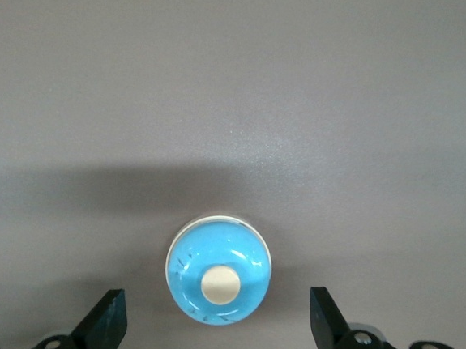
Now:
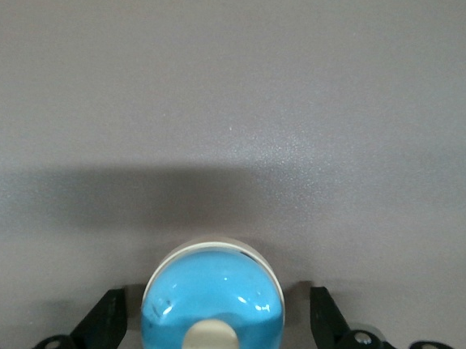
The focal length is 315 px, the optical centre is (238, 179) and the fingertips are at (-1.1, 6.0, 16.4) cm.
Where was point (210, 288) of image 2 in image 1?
[218, 247]
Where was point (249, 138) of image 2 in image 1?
[245, 139]
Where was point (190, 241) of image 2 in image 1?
[199, 217]
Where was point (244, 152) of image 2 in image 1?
[241, 149]
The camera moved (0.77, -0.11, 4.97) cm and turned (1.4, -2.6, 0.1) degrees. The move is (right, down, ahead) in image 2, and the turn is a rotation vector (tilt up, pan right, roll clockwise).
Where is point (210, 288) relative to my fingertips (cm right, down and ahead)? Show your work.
In image 1: (218, 247)
Lens distortion: small
Without the rotation = (218, 247) rotated by (-1.4, 2.6, -0.1) degrees = (232, 255)
Parallax in y = 255 - 288 = -33 px
Pixels from centre = 255 - 179 = 76 px
Depth = (focal length * move down - pixels from centre * move ahead) / parallax = (315 * (-0.11) - 76 * 4.97) / (-33) = (-34.65 - 377.72) / (-33) = -412.37 / (-33) = 12.5 cm
Right of the camera = (x - centre x) * depth / focal length = (210 - 238) * 12.5 / 315 = -1.1 cm
Down from the camera = (y - centre y) * depth / focal length = (288 - 179) * 12.5 / 315 = 4.3 cm
Offset = (right, down, depth) - fingertips = (-1.1, 4.3, 12.5) - (-1.1, 6.0, 16.4) = (0.0, -1.7, -3.9) cm
Would the fingertips close on that exact spot? no
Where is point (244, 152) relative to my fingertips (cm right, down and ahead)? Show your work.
In image 1: (241, 149)
Lens distortion: small
Without the rotation = (241, 149) rotated by (-1.4, 2.6, -0.1) degrees = (255, 157)
Parallax in x = 255 - 244 = 11 px
Pixels from centre = 255 - 238 = 17 px
Depth = (focal length * move right - pixels from centre * move ahead) / parallax = (315 * 0.77 - 17 * 4.97) / 11 = (242.55 - 84.49) / 11 = 158.06 / 11 = 14.4 cm
Right of the camera = (x - centre x) * depth / focal length = (244 - 238) * 14.4 / 315 = 0.3 cm
Down from the camera = (y - centre y) * depth / focal length = (152 - 179) * 14.4 / 315 = -1.2 cm
Offset = (right, down, depth) - fingertips = (0.3, -1.2, 14.4) - (-1.1, 6.0, 16.4) = (1.4, -7.2, -2.0) cm
Would the fingertips close on that exact spot? no
